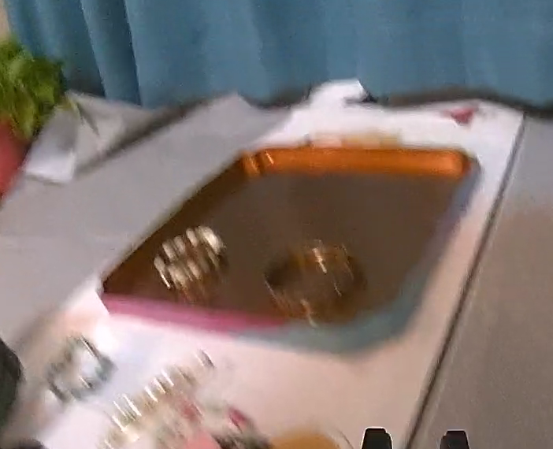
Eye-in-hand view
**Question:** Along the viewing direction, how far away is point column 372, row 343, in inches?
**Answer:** Close to 9.5 inches.

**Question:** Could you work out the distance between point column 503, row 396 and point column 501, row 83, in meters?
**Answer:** I'd say 0.412 meters.

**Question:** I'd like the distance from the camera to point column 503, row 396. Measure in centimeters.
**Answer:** The camera is 18.9 centimeters from point column 503, row 396.

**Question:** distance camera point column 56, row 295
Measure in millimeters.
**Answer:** 410 millimeters, roughly.

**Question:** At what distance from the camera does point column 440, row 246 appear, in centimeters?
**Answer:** It's about 30.4 centimeters away.

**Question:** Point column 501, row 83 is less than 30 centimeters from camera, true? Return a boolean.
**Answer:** false

